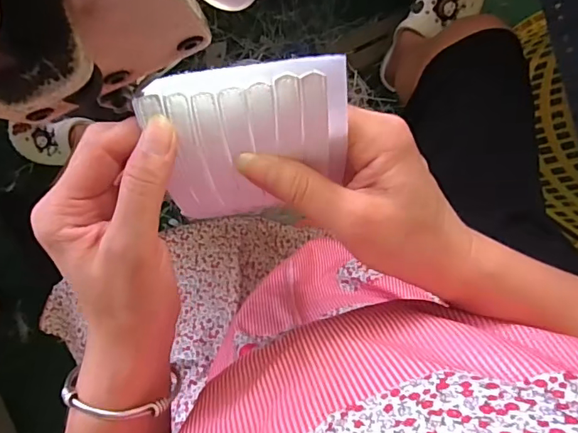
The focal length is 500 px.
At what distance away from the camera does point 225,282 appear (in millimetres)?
570

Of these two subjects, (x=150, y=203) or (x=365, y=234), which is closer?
(x=150, y=203)

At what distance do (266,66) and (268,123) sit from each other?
0.098 feet

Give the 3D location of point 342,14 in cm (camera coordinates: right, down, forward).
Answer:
(11.2, -43.9, 106.9)

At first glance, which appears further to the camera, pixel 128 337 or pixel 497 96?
pixel 497 96

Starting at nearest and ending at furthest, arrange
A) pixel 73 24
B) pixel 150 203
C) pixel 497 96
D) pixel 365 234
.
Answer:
pixel 73 24 → pixel 150 203 → pixel 365 234 → pixel 497 96

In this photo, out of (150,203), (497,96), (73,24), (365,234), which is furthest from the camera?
(497,96)

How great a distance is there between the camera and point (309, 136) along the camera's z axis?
255 millimetres

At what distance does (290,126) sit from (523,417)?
0.513 feet

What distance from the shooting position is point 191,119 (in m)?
0.239

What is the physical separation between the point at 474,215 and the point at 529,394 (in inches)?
13.45

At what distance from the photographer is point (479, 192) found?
20.31 inches

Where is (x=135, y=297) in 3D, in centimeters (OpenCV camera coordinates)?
(-7.5, 3.9, 23.6)

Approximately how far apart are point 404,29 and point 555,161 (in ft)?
1.131

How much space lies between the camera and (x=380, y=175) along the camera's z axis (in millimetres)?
259

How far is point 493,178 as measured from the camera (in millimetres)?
507

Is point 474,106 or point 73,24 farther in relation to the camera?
point 474,106

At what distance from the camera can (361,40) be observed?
1.050m

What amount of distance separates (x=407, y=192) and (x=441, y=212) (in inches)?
1.10

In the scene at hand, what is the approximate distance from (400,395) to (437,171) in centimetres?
37.1

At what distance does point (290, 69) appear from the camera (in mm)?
228

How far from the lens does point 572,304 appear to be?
0.308m

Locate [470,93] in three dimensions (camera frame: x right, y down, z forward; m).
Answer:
(0.185, -0.127, 0.522)
